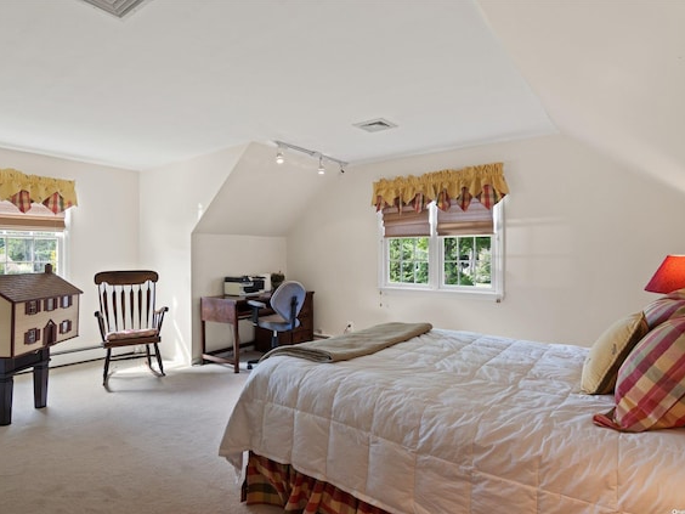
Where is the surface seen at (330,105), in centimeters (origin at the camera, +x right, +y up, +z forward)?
(-9, 111, 315)

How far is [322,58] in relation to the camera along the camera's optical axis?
2.42 meters

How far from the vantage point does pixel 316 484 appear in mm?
1859

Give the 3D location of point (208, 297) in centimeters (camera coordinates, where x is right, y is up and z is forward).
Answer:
(-150, -45, 474)

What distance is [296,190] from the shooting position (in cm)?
518

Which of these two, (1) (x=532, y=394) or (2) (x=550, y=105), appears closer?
(1) (x=532, y=394)

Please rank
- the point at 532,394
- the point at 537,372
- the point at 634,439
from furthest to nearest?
the point at 537,372 > the point at 532,394 > the point at 634,439

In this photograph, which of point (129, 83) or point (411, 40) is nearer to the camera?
point (411, 40)

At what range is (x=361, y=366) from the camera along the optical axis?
209cm

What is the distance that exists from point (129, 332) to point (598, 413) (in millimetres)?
3879

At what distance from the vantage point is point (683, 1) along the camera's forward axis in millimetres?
1066

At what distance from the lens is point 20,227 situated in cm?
424

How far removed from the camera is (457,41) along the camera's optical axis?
226cm

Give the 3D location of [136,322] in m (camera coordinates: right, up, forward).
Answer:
(-2.32, -0.74, 4.75)

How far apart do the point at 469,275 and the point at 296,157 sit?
2.22 m

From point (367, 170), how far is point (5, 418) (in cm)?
404

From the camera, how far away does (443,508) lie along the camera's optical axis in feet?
4.85

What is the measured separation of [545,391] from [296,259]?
14.0ft

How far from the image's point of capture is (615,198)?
3.67 meters

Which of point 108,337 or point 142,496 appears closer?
point 142,496

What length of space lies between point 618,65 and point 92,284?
5.12m

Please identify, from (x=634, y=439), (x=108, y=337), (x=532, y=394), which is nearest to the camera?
(x=634, y=439)

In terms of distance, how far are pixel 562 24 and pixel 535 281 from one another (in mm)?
2881
